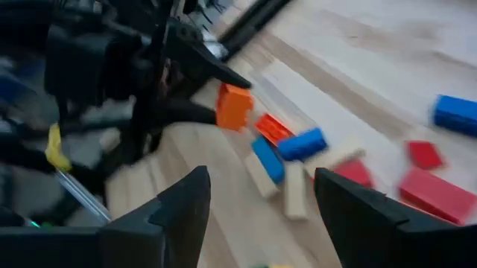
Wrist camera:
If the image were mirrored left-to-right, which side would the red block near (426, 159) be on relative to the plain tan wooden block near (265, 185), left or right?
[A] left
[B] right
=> [A] left
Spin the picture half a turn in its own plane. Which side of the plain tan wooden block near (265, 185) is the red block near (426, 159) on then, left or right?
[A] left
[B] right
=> [A] left
